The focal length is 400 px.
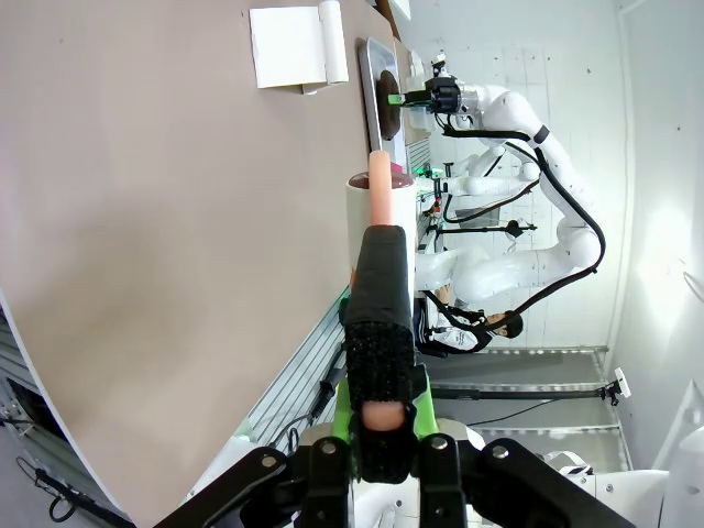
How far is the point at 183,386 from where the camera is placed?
0.316 metres

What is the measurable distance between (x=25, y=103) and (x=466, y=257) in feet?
3.611

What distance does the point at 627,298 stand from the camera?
3.312m

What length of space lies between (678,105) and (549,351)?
2.970 m

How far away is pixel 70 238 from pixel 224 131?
0.671 feet

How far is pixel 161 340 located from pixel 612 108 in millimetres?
4056

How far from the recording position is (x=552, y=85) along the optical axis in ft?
10.232

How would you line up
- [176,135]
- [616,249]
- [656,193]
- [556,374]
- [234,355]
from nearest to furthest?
[176,135] → [234,355] → [656,193] → [616,249] → [556,374]

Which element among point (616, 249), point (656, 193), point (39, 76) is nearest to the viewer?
point (39, 76)

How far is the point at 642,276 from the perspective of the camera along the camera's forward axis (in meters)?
2.949

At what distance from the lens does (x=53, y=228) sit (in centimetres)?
20.0

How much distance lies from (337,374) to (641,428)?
10.469 feet

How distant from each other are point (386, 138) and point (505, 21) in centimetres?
318.9

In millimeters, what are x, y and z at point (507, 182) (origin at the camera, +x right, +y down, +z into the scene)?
(866, -487, 2068)

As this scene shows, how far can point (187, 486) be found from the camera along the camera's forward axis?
306mm

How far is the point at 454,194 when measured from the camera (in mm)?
2212

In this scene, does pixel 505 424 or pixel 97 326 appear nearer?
pixel 97 326

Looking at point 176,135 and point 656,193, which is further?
point 656,193

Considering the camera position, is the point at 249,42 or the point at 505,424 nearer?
the point at 249,42

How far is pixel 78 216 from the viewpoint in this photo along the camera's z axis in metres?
0.219

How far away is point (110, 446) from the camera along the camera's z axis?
0.233 metres

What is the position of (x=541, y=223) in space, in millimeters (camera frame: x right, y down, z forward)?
(1852, -447, 3575)

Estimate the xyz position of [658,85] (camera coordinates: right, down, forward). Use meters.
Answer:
(2.440, -1.468, 2.247)
